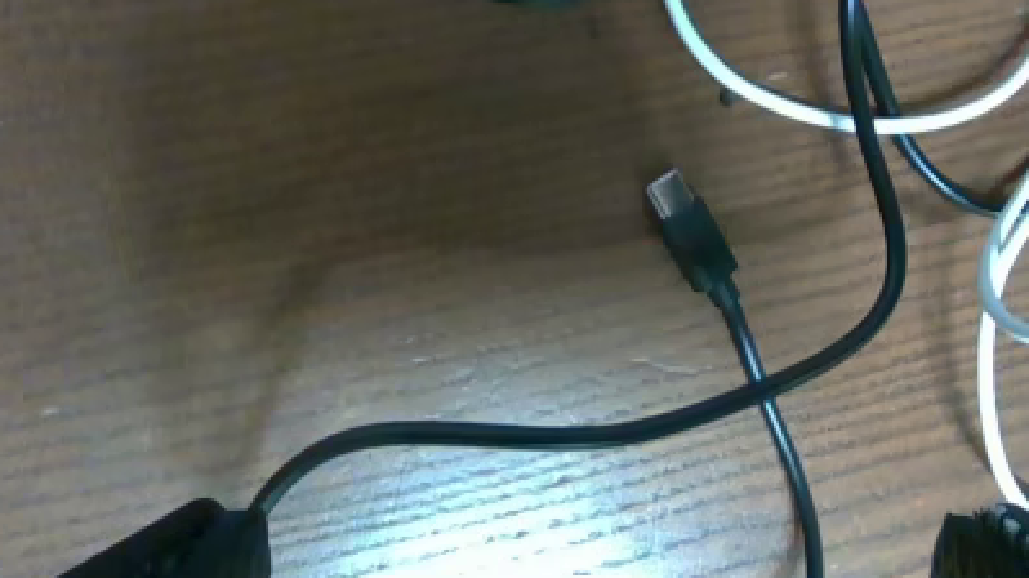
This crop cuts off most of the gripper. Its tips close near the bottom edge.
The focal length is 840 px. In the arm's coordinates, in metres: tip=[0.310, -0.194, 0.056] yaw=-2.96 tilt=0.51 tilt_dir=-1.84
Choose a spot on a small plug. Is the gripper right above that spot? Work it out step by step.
Small plug: pixel (695, 241)
Where the gripper would land: (520, 433)
Offset right in the image ≈ 0.032 m
Offset up in the image ≈ 0.037 m
Image right, in the arm's axes = (cos(yaw), sin(yaw)) = (cos(-2.96), sin(-2.96)) = (-0.984, -0.181)
Image up, in the arm's axes = (-sin(yaw), cos(yaw)) = (0.181, -0.984)
Move = offset right * image right + offset up * image up = 0.032 * (-0.984, -0.181) + 0.037 * (0.181, -0.984) = (-0.025, -0.042) m
Target = tip + move = (0.310, -0.194) + (-0.025, -0.042) = (0.285, -0.236) m
Distance to move = sqrt((-0.025)^2 + (-0.042)^2) = 0.049 m
Lined up (within 0.02 m)? 0.049 >= 0.02, so no
